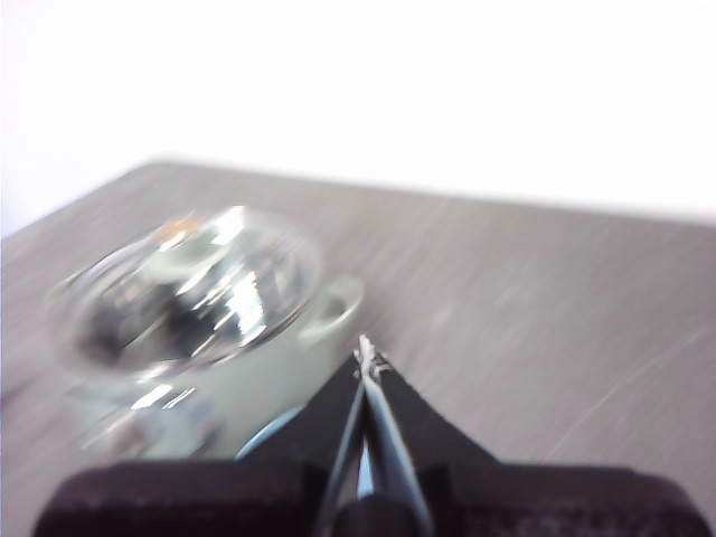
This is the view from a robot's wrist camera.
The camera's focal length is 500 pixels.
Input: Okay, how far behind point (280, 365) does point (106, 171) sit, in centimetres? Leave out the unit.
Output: 64.9
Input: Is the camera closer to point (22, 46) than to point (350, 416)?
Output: no
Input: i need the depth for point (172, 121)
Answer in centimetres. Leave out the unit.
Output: 106.7
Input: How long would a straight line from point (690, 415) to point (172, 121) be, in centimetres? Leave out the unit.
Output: 102.9
